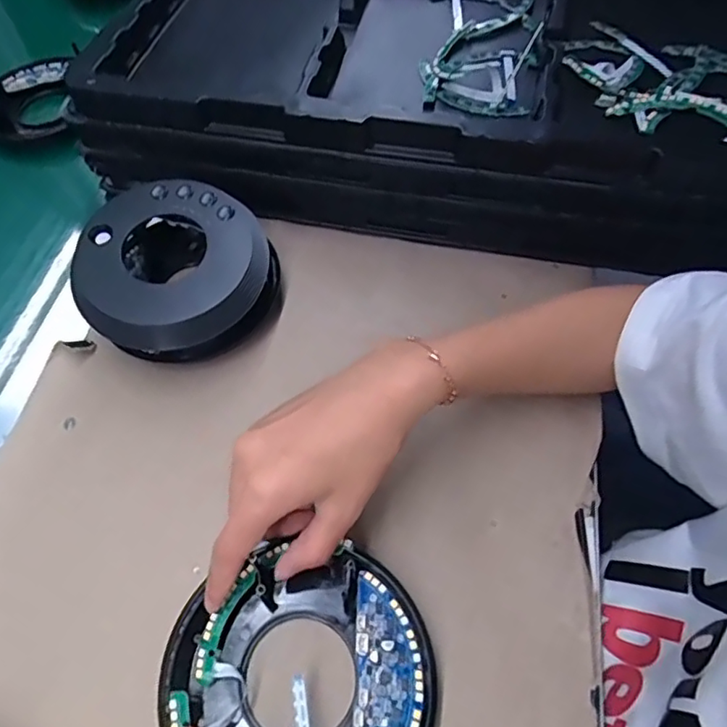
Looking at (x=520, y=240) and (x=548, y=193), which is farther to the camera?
(x=520, y=240)

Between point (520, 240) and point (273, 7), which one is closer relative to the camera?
point (520, 240)

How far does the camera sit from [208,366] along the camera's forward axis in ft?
1.290

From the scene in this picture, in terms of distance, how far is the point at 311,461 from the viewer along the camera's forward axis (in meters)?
0.267

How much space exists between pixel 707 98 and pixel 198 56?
1.221ft

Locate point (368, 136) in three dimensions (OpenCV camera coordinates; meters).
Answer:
(0.002, -0.150, 0.376)

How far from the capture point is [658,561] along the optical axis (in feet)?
1.214

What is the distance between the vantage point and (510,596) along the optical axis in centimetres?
31.9

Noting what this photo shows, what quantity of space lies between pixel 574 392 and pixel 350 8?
1.117ft

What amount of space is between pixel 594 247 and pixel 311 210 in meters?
0.209

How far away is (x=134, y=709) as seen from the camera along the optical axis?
1.002 feet

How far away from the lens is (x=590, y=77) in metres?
0.407

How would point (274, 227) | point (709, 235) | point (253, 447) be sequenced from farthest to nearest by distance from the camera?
point (274, 227) > point (709, 235) > point (253, 447)

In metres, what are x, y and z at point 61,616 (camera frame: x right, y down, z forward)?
(-0.171, 0.143, 0.319)

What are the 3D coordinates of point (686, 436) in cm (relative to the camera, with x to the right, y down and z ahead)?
(16.9, 3.8, 31.1)

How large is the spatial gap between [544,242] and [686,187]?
0.093m

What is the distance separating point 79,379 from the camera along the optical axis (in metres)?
0.378

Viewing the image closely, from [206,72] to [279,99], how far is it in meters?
0.096

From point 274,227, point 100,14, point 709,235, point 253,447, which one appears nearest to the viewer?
point 253,447

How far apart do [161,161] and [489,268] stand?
0.857ft

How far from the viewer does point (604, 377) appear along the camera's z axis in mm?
350

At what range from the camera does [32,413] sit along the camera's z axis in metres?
0.365

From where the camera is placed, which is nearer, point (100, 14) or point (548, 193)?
point (548, 193)
